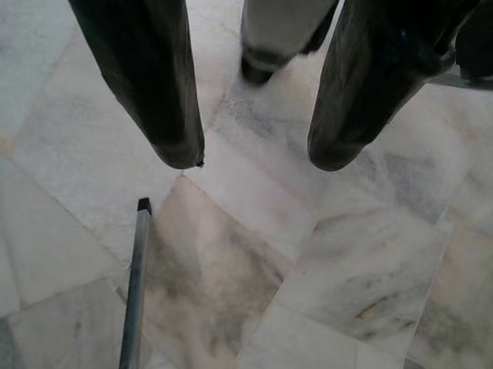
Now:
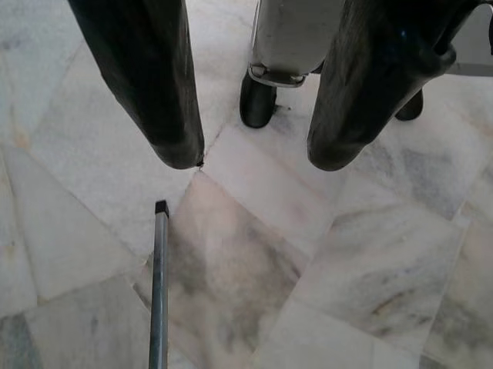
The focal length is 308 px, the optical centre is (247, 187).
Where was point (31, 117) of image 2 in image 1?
[13, 122]
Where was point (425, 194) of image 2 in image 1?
[408, 198]
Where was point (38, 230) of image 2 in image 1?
[21, 234]
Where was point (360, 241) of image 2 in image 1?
[343, 245]
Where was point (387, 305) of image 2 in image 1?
[370, 309]
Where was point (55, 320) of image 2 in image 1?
[38, 325]
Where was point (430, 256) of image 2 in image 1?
[413, 260]
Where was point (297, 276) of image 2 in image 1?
[280, 280]
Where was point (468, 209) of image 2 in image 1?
[452, 213]
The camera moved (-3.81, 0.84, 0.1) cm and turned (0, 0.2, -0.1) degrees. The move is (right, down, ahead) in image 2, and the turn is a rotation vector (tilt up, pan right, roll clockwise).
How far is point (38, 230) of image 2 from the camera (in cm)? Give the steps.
Same point in image 1: (21, 234)
Lens distortion: small
Without the rotation = (21, 234) rotated by (0, -0.2, 0.1) degrees = (19, 234)
Disparity in x = 19 − 38 = -19 px
Pixels from centre = 19 − 247 = -228 px
Depth = (focal length × move right − pixels from centre × move ahead) ÷ disparity = (308 × (-3.81) − (-228) × 0.1) ÷ (-19) = (-1173.48 − (-22.8)) ÷ (-19) = -1150.68 ÷ (-19) = 60.6 cm
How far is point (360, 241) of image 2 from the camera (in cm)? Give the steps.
Same point in image 1: (343, 245)
Lens distortion: small
Without the rotation = (343, 245) rotated by (0, -0.2, 0.1) degrees = (342, 245)
Disparity in x = 342 − 360 = -18 px
Pixels from centre = 342 − 247 = 95 px
Depth = (focal length × move right − pixels from centre × move ahead) ÷ disparity = (308 × (-3.81) − 95 × 0.1) ÷ (-18) = (-1173.48 − 9.5) ÷ (-18) = -1182.98 ÷ (-18) = 65.7 cm
